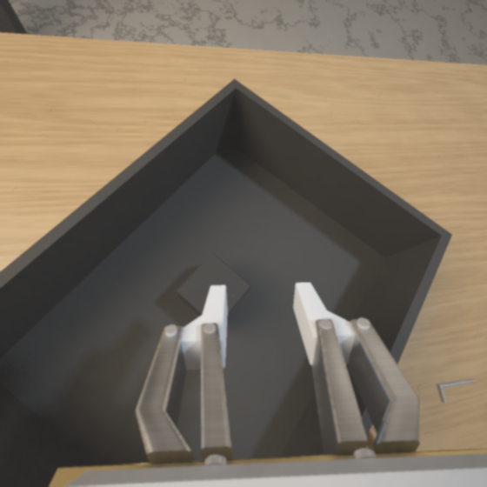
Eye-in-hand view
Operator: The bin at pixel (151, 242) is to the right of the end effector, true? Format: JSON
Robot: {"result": false}
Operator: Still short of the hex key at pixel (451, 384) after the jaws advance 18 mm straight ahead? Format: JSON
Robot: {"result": true}
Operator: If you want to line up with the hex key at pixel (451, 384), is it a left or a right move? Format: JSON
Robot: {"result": "right"}
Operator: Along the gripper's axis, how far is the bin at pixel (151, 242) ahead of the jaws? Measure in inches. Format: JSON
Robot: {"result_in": 4.3}
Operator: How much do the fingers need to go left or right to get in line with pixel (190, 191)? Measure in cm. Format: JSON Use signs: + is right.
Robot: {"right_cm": -5.8}
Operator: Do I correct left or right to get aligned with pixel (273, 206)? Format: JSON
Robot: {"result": "right"}
